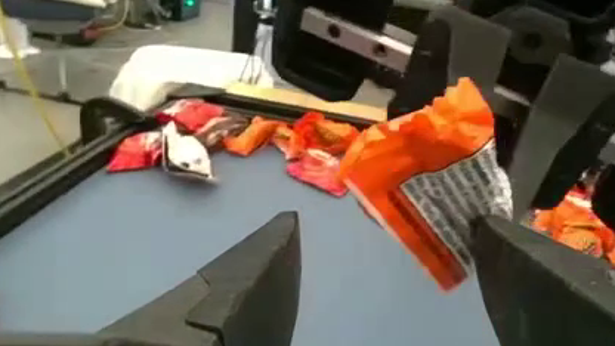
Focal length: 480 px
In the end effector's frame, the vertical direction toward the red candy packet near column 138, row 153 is down.
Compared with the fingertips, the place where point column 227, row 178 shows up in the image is higher.
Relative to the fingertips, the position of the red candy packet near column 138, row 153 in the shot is higher.
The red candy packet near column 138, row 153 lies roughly 44.5 cm from the fingertips.
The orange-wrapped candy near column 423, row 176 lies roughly 1.8 cm from the fingertips.
